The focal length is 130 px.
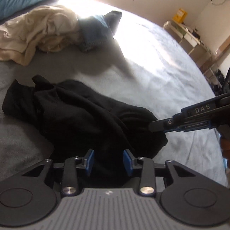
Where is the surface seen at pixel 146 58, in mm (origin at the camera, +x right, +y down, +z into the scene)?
(146, -265, 565)

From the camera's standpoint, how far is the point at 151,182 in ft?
0.218

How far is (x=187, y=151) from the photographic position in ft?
1.274

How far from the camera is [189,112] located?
197 mm

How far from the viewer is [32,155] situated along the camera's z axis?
21.5 cm

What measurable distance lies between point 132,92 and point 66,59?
234 mm

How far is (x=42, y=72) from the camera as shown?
0.319 metres

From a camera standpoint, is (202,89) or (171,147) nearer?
(171,147)

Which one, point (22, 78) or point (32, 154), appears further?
point (22, 78)

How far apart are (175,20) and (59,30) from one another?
2.077m

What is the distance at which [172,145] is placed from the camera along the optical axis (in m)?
0.372

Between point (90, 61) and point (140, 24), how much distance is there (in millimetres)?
800

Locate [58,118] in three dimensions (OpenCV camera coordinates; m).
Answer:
(-0.089, 0.005, 0.196)

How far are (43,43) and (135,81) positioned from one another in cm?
33.1

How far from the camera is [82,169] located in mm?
87

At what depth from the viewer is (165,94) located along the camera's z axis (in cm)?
48.8

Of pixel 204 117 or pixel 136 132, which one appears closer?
pixel 204 117
